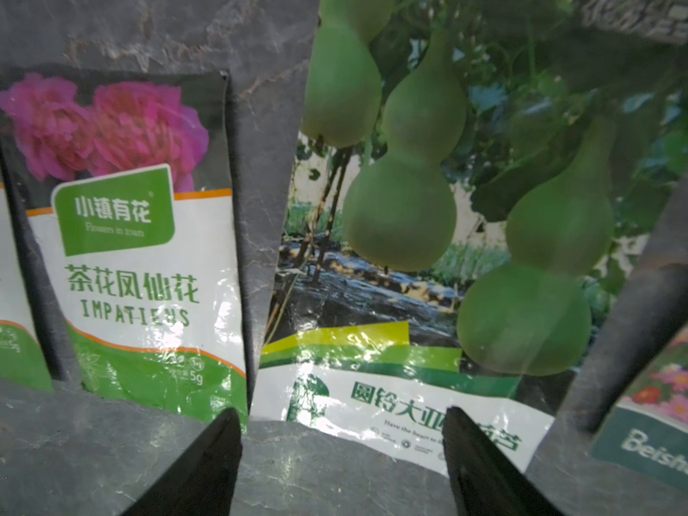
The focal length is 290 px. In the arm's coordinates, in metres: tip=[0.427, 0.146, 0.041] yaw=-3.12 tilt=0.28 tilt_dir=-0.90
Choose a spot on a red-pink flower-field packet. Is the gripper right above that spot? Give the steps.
Red-pink flower-field packet: at (683, 431)
Spot straight below the gripper: (356, 371)
Offset right in the image ≈ 0.120 m
Offset up in the image ≈ -0.010 m
Image right, in the arm's axes = (cos(yaw), sin(yaw)) = (cos(-3.12), sin(-3.12)) = (-1.000, -0.022)
Image up, in the arm's axes = (-sin(yaw), cos(yaw)) = (0.022, -1.000)
Move = offset right × image right + offset up × image up = 0.120 × (-1.000, -0.022) + (-0.010) × (0.022, -1.000) = (-0.120, 0.007) m
Goal = tip + move = (0.427, 0.146) + (-0.120, 0.007) = (0.307, 0.153) m
Length of the move = √((-0.120)² + 0.007²) = 0.120 m
Lined up (within 0.02 m)? 0.120 ≥ 0.02, so no
